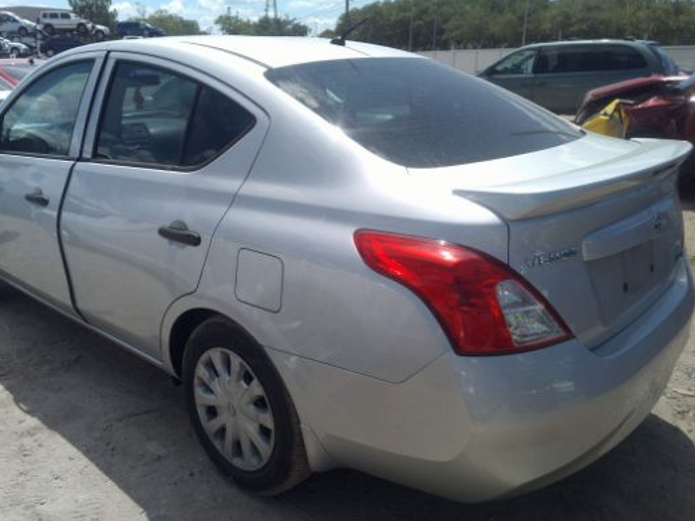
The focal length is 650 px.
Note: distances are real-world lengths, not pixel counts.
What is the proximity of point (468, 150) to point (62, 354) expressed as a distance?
2748 mm

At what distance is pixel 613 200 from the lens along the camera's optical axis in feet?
6.90

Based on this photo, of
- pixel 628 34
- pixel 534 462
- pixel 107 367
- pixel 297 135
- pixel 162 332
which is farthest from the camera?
pixel 628 34

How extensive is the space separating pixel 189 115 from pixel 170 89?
0.73 ft

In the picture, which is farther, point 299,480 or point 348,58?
point 348,58

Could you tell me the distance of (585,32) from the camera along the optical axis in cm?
7523

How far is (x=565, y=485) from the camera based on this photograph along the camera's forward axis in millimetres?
2618

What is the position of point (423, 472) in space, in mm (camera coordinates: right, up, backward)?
(227, -631, -1961)

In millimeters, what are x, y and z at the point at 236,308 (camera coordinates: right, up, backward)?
(-385, -167, -2244)

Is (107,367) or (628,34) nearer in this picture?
(107,367)

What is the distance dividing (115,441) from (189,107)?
60.5 inches

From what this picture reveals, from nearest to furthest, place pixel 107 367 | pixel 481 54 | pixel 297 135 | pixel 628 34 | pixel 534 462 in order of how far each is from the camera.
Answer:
1. pixel 534 462
2. pixel 297 135
3. pixel 107 367
4. pixel 481 54
5. pixel 628 34

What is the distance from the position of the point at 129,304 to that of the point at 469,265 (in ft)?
5.41

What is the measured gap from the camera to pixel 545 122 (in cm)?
286

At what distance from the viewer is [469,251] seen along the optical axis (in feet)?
5.96

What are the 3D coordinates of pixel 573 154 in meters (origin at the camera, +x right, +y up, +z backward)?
(0.83, 0.39, -2.45)

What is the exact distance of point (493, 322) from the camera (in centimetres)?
180

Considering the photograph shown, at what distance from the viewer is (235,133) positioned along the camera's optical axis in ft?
7.97

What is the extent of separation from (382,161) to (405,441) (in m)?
0.87

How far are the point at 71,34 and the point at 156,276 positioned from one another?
165 feet

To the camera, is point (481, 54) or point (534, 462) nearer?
point (534, 462)

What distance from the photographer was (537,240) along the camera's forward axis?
1.86m

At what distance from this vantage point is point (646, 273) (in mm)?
2274
